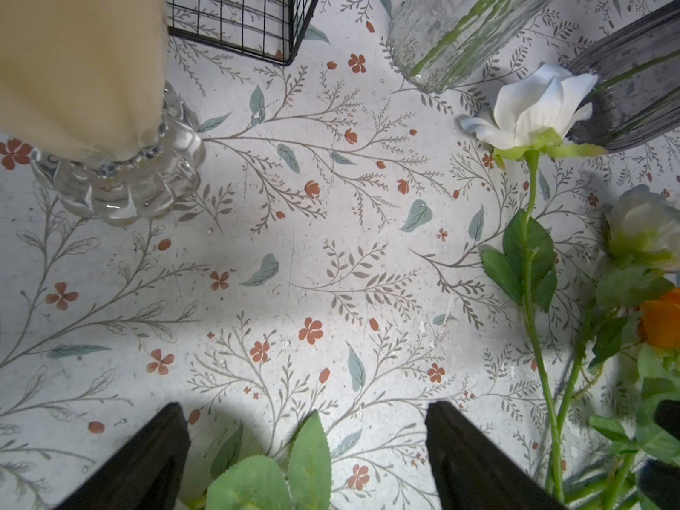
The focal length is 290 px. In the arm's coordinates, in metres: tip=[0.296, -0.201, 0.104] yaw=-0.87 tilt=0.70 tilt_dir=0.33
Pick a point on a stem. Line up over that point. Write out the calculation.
Stem: pixel (532, 155)
Going straight down, the gripper lands at: (261, 364)
Gap right in the picture ≈ 0.216 m
Gap up in the picture ≈ 0.149 m
Picture right, in the arm's axes = (cos(yaw), sin(yaw)) = (cos(-0.87), sin(-0.87)) = (0.645, -0.764)
Picture up, in the arm's axes = (-sin(yaw), cos(yaw)) = (0.764, 0.645)
Move = gap right × picture right + gap up × picture up = 0.216 × (0.645, -0.764) + 0.149 × (0.764, 0.645) = (0.253, -0.069) m
Target = tip + move = (0.296, -0.201) + (0.253, -0.069) = (0.549, -0.270) m
Distance to move = √(0.253² + (-0.069)²) = 0.262 m
Lined up before moving (within 0.02 m)? 0.262 ≥ 0.02, so no
